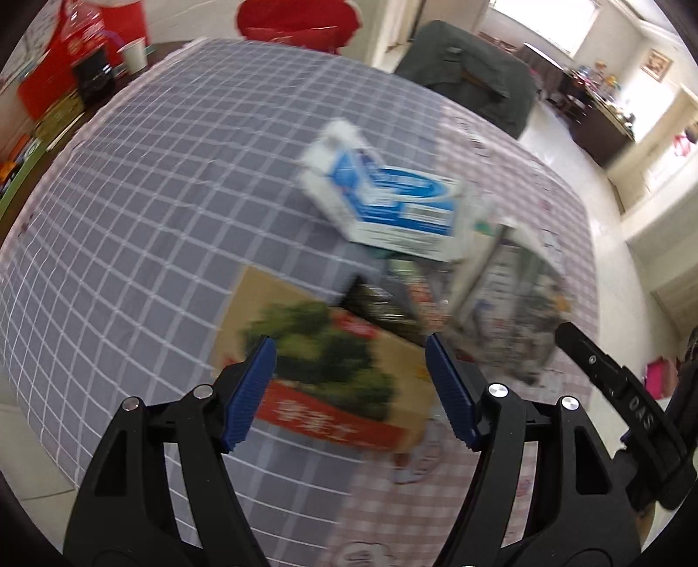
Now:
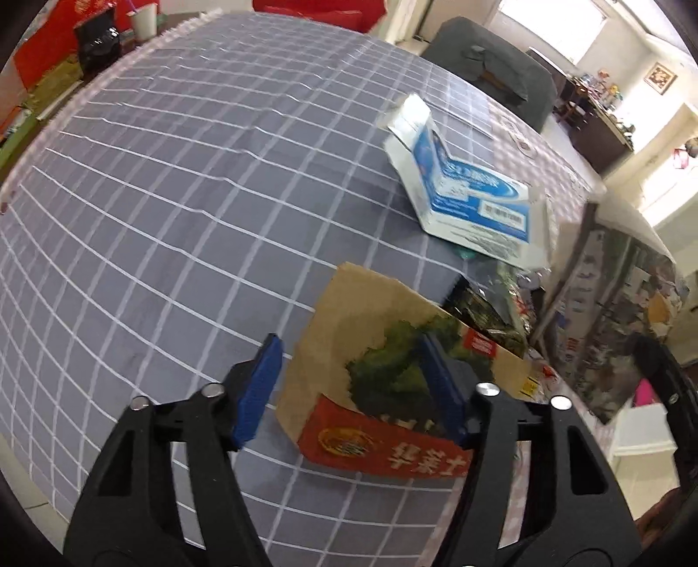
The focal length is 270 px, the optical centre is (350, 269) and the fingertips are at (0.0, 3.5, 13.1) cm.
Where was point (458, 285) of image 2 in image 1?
[357, 281]
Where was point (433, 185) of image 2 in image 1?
[357, 197]
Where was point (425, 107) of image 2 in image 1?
[352, 131]
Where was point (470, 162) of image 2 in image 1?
[405, 168]
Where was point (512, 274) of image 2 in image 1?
[425, 268]
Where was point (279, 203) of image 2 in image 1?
[228, 223]
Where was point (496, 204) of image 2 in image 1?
[423, 205]
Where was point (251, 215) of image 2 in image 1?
[207, 233]
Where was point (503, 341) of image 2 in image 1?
[393, 325]
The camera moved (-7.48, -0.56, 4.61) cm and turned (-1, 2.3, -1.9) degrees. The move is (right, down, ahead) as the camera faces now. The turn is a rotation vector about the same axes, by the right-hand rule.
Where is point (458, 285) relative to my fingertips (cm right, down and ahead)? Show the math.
In image 1: (357, 281)
Lens distortion: small
Corrected for the turn = (357, 281) rotated by (1, -2.3, 1.9) degrees = (346, 276)
Parallax in x = 346 − 458 = -112 px
Pixels from centre = 346 − 350 = -4 px
Depth = (focal length × move right − pixels from centre × move ahead) / parallax = (270 × (-7.48) − (-4) × 4.61) / (-112) = (-2019.6 − (-18.44)) / (-112) = -2001.16 / (-112) = 17.9 cm
Right of the camera ≈ 7.6 cm
Down from the camera ≈ 1.1 cm
Offset = (right, down, depth) − fingertips = (7.6, 1.1, 17.9) − (0.0, 3.5, 13.1) = (7.6, -2.4, 4.8) cm
If I closed now, would that point be between the fingertips? no
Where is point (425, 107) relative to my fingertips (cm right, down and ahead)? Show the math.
In image 1: (352, 131)
Lens distortion: too large to triangulate
Depth by eye ≈ 22.1 cm
Right of the camera ≈ 7.3 cm
Down from the camera ≈ -15.7 cm
Offset = (right, down, depth) − fingertips = (7.3, -15.7, 22.1) − (0.0, 3.5, 13.1) = (7.3, -19.2, 9.0) cm
If I closed now, would that point be between the fingertips? no
